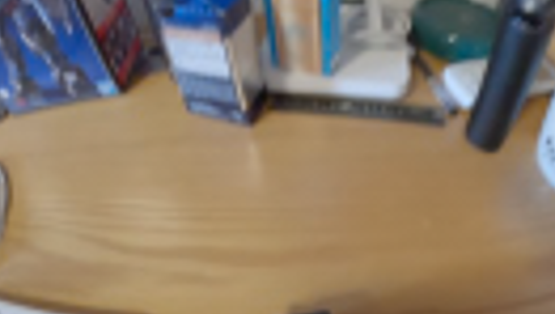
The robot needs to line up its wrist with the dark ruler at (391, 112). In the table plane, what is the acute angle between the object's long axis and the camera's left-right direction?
11 deg
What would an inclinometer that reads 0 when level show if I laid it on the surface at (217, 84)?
89 deg
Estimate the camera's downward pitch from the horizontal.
50 deg
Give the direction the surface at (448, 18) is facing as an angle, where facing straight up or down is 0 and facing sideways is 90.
4 deg
